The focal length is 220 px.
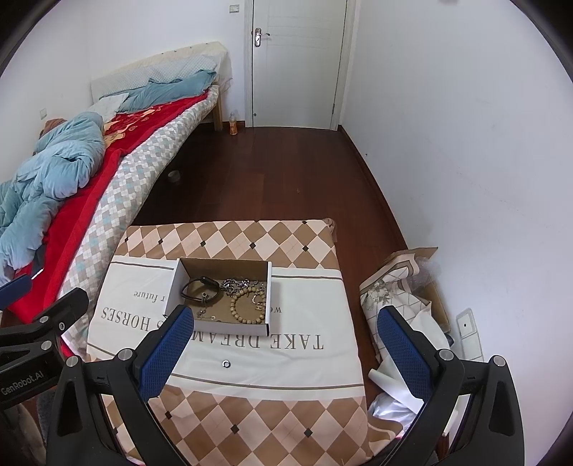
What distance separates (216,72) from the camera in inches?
55.44

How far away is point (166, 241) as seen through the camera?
19.76 inches

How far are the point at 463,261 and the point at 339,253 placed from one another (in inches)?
23.76

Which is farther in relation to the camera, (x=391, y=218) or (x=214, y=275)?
(x=391, y=218)

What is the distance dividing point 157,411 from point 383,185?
58.49 inches

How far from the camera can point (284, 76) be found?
5.278 ft

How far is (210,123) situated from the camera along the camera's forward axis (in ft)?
6.382

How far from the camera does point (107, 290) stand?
0.399 m

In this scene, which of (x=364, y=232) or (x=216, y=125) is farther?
(x=216, y=125)

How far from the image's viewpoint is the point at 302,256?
0.495 meters

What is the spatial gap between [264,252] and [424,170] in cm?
85.0

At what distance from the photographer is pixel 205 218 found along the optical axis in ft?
3.902

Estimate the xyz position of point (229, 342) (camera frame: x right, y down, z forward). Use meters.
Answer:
(-0.101, 0.181, 0.366)

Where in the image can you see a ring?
[226, 364]

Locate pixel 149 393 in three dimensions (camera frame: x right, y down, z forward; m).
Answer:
(-0.051, 0.057, 0.057)

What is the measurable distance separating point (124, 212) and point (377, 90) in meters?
1.595

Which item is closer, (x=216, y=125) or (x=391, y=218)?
(x=391, y=218)

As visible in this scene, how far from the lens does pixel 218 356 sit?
1.139 ft
